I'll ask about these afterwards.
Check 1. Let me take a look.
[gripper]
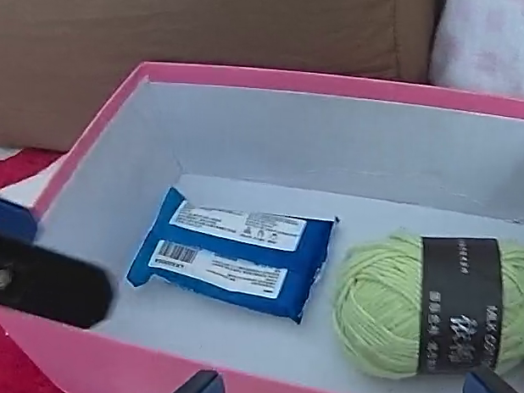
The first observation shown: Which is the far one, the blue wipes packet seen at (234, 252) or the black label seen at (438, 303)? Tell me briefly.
The blue wipes packet sits farther back.
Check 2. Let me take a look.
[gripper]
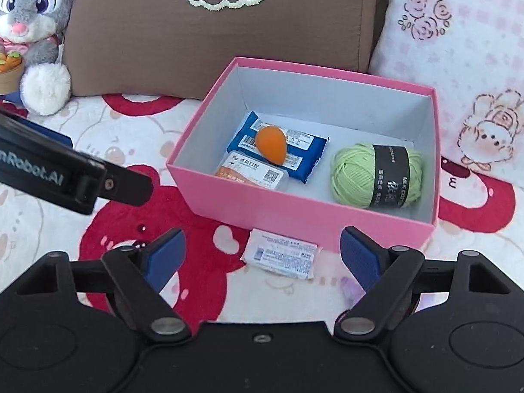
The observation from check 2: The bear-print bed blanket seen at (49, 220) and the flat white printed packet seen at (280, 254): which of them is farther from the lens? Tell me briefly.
The bear-print bed blanket is further.
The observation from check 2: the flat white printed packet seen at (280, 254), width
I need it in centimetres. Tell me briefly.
Close to 4.5 centimeters.
